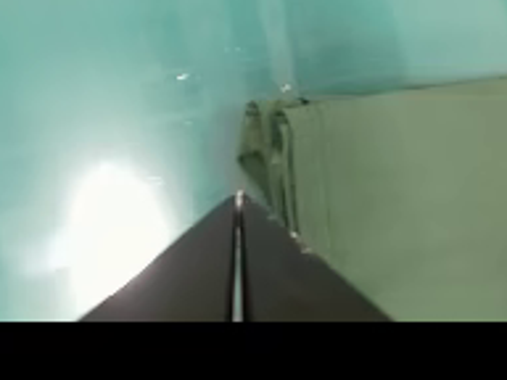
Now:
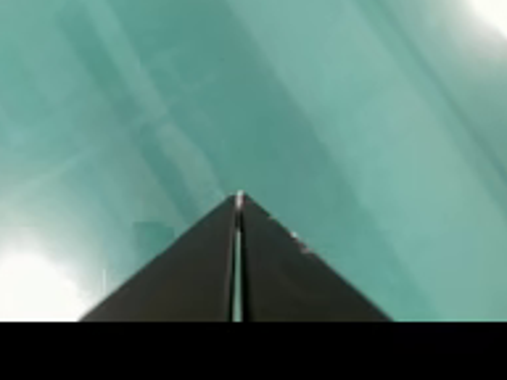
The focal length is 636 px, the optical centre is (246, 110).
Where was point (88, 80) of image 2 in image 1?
[395, 60]
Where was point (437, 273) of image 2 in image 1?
out of view
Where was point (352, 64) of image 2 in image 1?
out of view
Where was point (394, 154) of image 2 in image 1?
out of view
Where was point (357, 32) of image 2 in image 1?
out of view
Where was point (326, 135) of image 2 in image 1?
out of view
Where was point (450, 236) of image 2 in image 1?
out of view
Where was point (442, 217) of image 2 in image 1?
out of view
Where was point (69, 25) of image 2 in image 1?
[392, 4]
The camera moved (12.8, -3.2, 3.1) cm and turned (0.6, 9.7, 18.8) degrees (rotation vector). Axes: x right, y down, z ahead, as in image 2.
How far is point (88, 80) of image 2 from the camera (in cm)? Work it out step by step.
Match in image 1: (395, 60)
Lens distortion: small
With the camera's turn undone = (395, 60) rotated by (-0.6, -9.7, -18.8) degrees = (264, 41)
Parallax in x = 264 - 88 = 176 px
Pixels from centre = 264 - 246 = 18 px
Depth = (focal length * move right - pixels from centre * move ahead) / parallax = (636 * 12.8 - 18 * 3.1) / 176 = (8140.8 - 55.8) / 176 = 8085 / 176 = 45.9 cm
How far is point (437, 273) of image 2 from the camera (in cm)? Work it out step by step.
Match in image 1: out of view, so can't triangulate
Depth by eye ≈ 44.8 cm
